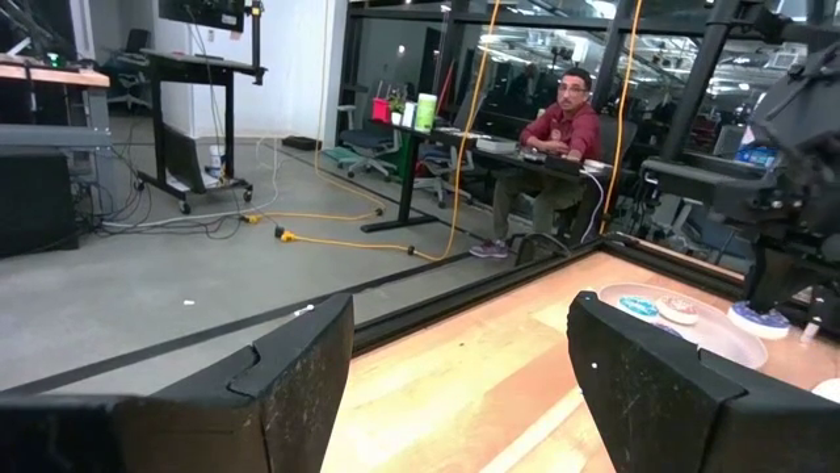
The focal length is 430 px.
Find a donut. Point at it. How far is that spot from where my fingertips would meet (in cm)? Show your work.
Where the fingertips would meet: at (463, 316), depth ≈ 11.0 cm
Donut: at (677, 309), depth ≈ 56.4 cm
Ahead = object depth − fingertip depth = 56.4 − 11.0 = 45.4 cm
Right of the fingertips ≈ 33.0 cm
Down from the fingertips ≈ 7.1 cm
Total distance = √(ahead² + right² + down²) = √(45.4² + 33.0² + 7.1²) = 56.6 cm
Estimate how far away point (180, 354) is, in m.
1.47
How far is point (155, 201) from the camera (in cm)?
272.1
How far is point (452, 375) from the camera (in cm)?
38.0
